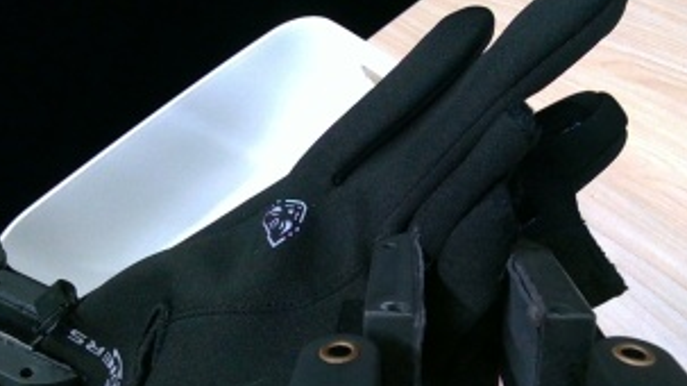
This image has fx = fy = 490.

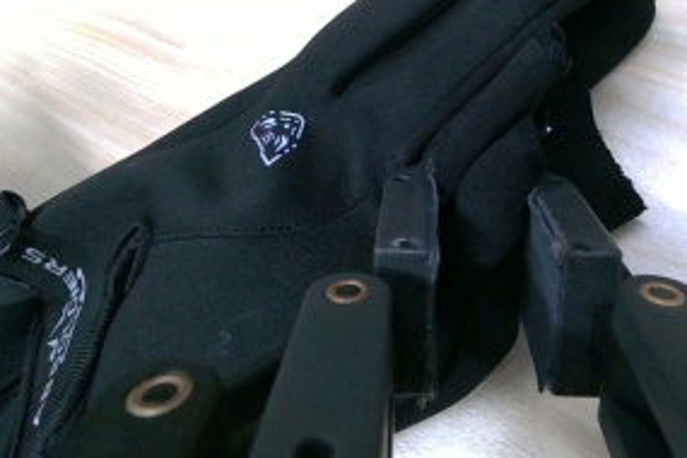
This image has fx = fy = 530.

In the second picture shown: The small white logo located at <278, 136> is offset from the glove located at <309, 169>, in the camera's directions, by 8 millimeters left, 8 millimeters up and 6 millimeters forward.
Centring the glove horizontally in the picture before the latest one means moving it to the right.
